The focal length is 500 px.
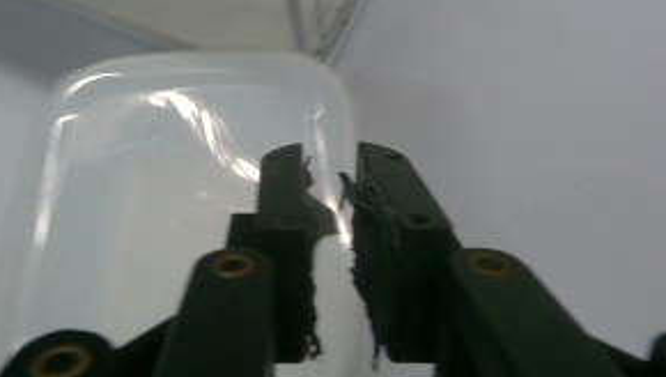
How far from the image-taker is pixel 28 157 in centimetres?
23.1

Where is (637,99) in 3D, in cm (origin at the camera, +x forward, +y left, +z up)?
(22.7, -13.2, 3.9)

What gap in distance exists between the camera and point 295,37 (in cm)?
22.7

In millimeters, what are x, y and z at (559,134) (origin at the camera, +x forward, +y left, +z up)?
(224, -97, 24)

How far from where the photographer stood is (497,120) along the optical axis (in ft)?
0.746

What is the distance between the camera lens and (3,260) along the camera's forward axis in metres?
0.213

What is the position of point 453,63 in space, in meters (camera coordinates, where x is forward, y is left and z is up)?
(0.237, -0.056, 0.059)

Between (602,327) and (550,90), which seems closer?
(602,327)

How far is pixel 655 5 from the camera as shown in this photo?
242 millimetres

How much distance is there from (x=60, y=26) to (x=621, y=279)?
0.290 m

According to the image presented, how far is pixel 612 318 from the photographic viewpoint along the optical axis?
20.0cm

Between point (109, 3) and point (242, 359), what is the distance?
243mm

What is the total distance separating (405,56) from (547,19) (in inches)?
2.76

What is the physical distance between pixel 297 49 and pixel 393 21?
0.176 ft

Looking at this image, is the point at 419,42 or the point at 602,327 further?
the point at 419,42

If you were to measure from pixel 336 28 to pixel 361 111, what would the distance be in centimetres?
4.0

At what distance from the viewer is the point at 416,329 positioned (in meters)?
0.080

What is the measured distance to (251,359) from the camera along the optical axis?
0.055 meters

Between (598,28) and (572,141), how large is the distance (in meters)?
0.061

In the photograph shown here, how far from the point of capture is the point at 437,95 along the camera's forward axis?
232mm

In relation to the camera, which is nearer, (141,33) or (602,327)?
(602,327)
